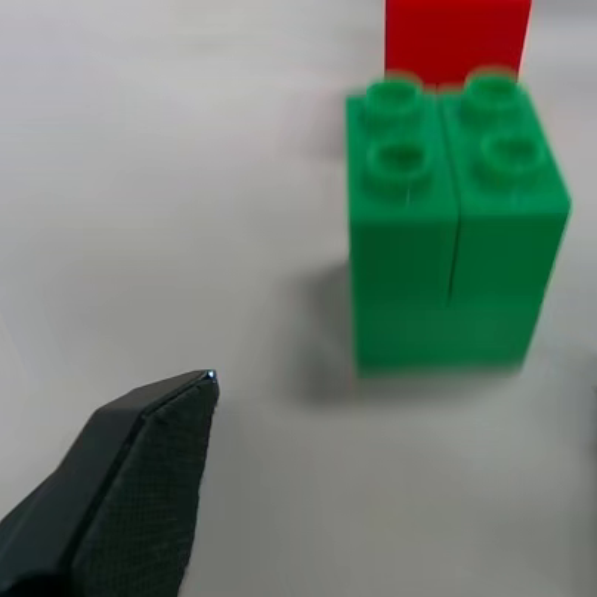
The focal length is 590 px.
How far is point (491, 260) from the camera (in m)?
0.083
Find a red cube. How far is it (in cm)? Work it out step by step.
Pixel: (457, 39)
Opposite edges: (384, 45), (523, 45)
Size in the image = 523 − 384 = 139 px
Real size ≈ 3.0 cm
Distance from the camera = focal length × real size / size in the image = 590 × 3.0 / 139 = 12.7 cm
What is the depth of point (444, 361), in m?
0.099
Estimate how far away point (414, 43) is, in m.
0.125
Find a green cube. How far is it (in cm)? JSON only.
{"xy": [447, 251], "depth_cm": 8.1}
